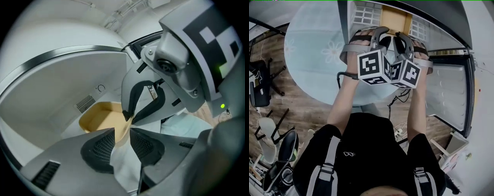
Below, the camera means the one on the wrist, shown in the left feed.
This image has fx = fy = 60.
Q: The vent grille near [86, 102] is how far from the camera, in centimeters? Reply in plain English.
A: From where the picture was taken, the vent grille near [86, 102] is about 25.3 centimeters away.
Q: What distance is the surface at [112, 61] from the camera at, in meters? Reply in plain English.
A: Looking through the camera, the surface at [112, 61] is about 0.188 meters away.
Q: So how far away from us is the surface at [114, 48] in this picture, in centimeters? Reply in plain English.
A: From the lens, the surface at [114, 48] is about 15.6 centimeters away.
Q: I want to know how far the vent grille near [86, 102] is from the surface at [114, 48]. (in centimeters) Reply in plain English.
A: Measured point to point, the vent grille near [86, 102] and the surface at [114, 48] are 25.2 centimeters apart.
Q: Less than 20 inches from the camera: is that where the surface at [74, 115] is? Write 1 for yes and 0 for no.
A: 1
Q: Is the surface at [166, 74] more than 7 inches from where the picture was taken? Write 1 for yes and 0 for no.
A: 0
